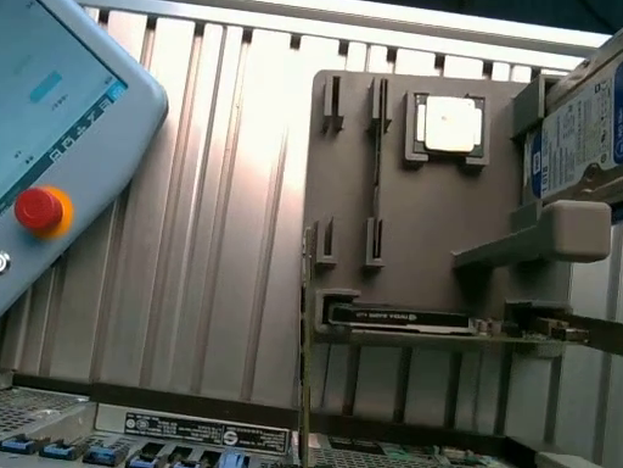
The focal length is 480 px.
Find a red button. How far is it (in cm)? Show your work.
Location: (38, 210)
Opposite edges: (15, 210), (62, 210)
Size in pixels = 62 - 15 = 47 px
Physical size ~ 3.0 cm
Distance = focal length * physical size / size in pixels = 480 * 3.0 / 47 = 30.6 cm
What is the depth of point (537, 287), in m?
0.37
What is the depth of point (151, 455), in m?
0.24
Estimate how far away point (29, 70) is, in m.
0.35
